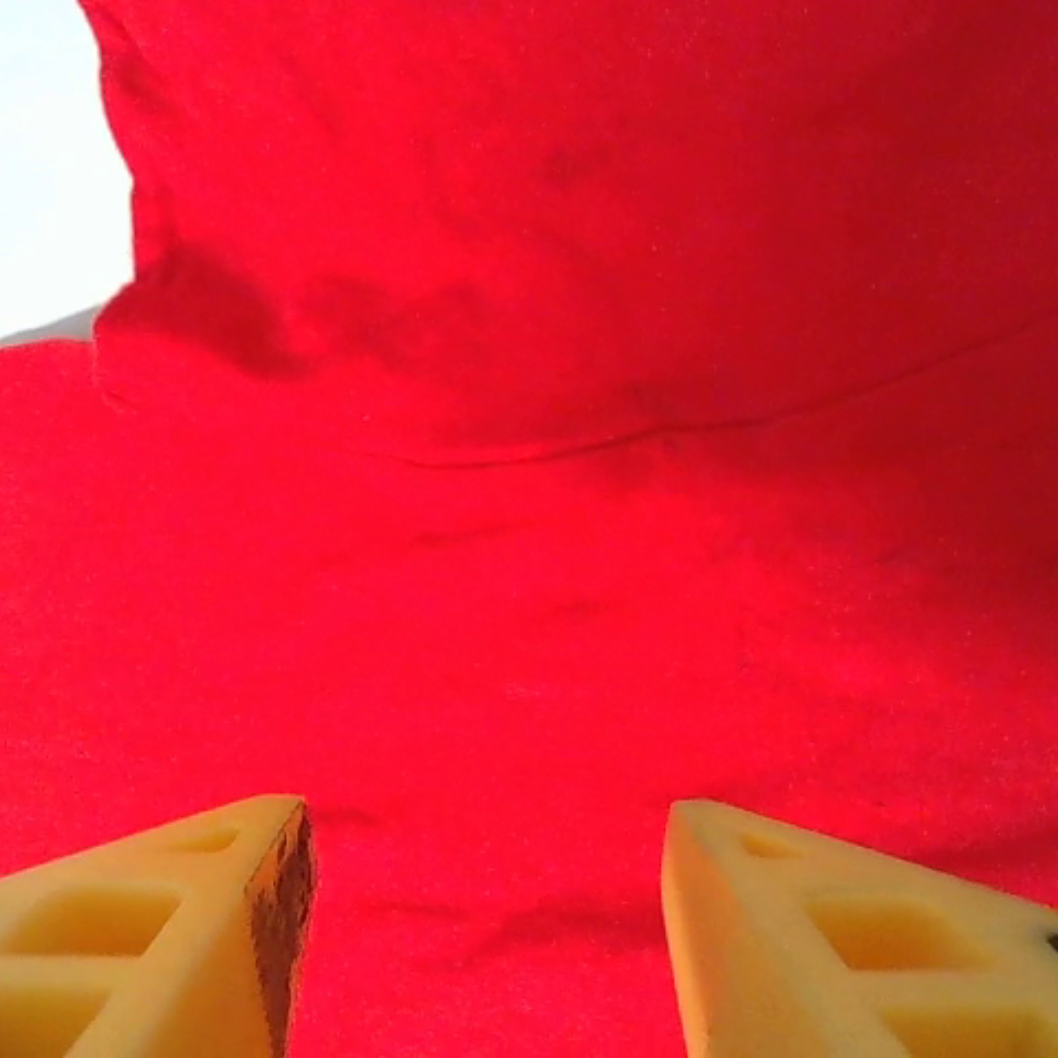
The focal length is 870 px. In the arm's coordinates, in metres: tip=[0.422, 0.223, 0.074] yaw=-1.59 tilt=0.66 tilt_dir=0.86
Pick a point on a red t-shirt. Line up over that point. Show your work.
Red t-shirt: at (547, 441)
Where the gripper would land: (661, 716)
Offset right in the picture ≈ -0.021 m
Offset up in the picture ≈ 0.045 m
Picture right, in the arm's axes = (cos(yaw), sin(yaw)) = (cos(-1.59), sin(-1.59)) = (-0.019, -1.000)
Picture up, in the arm's axes = (-sin(yaw), cos(yaw)) = (1.000, -0.019)
Move = offset right · picture right + offset up · picture up = -0.021 · (-0.019, -1.000) + 0.045 · (1.000, -0.019) = (0.045, 0.020) m
New position = tip + move = (0.422, 0.223) + (0.045, 0.020) = (0.467, 0.243) m
Distance to move = √(0.045² + 0.020²) = 0.049 m
Lined up before the move (within 0.02 m)? 0.049 ≥ 0.02, so no
